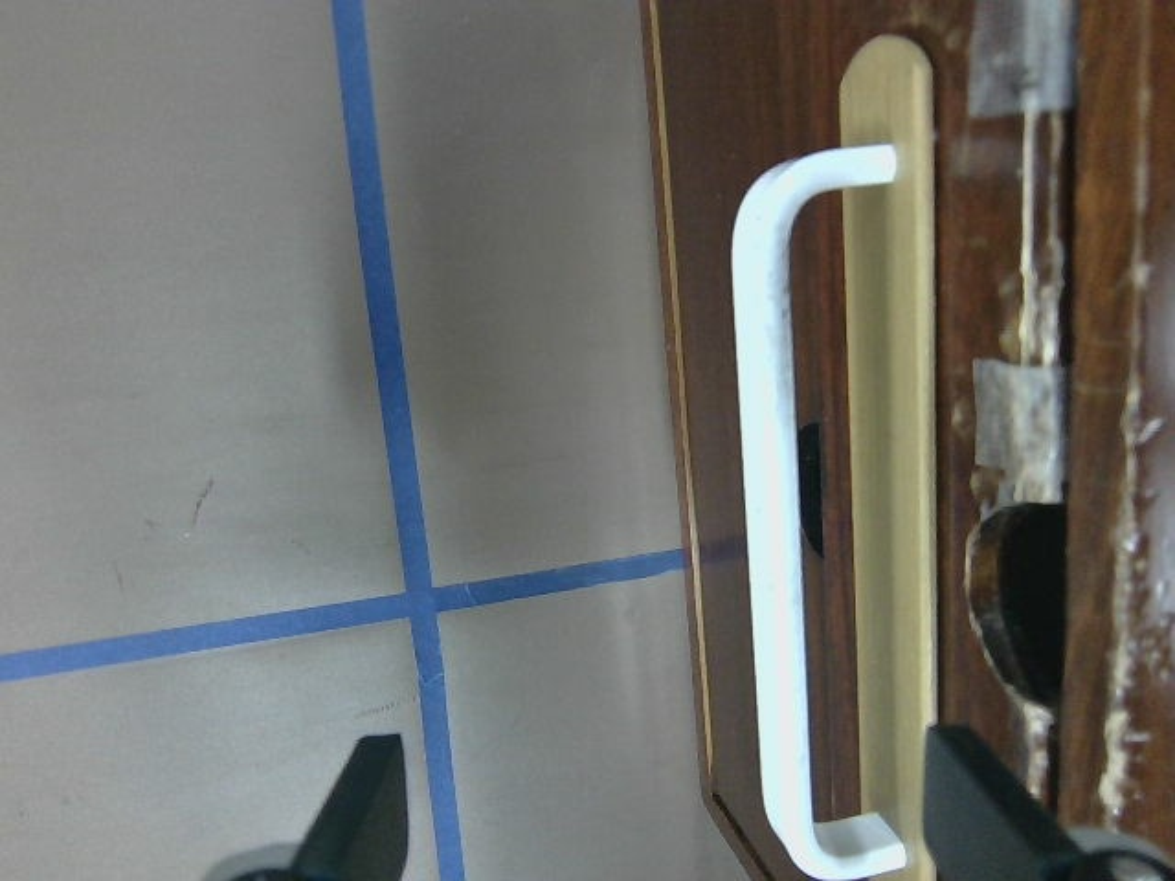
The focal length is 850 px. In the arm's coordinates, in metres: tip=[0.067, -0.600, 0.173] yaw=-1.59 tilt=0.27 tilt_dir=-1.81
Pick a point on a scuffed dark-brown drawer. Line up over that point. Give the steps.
Scuffed dark-brown drawer: pixel (1001, 241)
Where the gripper would land: (506, 518)
Offset right in the image ≈ 0.058 m
Offset up in the image ≈ 0.092 m
Image right, in the arm's axes = (cos(yaw), sin(yaw)) = (cos(-1.59), sin(-1.59)) = (-0.019, -1.000)
Image up, in the arm's axes = (-sin(yaw), cos(yaw)) = (1.000, -0.019)
Move = offset right × image right + offset up × image up = 0.058 × (-0.019, -1.000) + 0.092 × (1.000, -0.019) = (0.091, -0.060) m
New position = tip + move = (0.067, -0.600) + (0.091, -0.060) = (0.158, -0.660) m
Length of the move = √(0.091² + (-0.060)²) = 0.109 m
Lined up before moving (within 0.02 m)? 0.109 ≥ 0.02, so no
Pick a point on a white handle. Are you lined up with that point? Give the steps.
White handle: pixel (770, 512)
Where the gripper would land: (506, 518)
Offset right in the image ≈ 0.031 m
Offset up in the image ≈ 0.039 m
Image right, in the arm's axes = (cos(yaw), sin(yaw)) = (cos(-1.59), sin(-1.59)) = (-0.019, -1.000)
Image up, in the arm's axes = (-sin(yaw), cos(yaw)) = (1.000, -0.019)
Move = offset right × image right + offset up × image up = 0.031 × (-0.019, -1.000) + 0.039 × (1.000, -0.019) = (0.038, -0.032) m
New position = tip + move = (0.067, -0.600) + (0.038, -0.032) = (0.105, -0.632) m
Length of the move = √(0.038² + (-0.032)²) = 0.050 m
Lined up (within 0.02 m)? 0.050 ≥ 0.02, so no
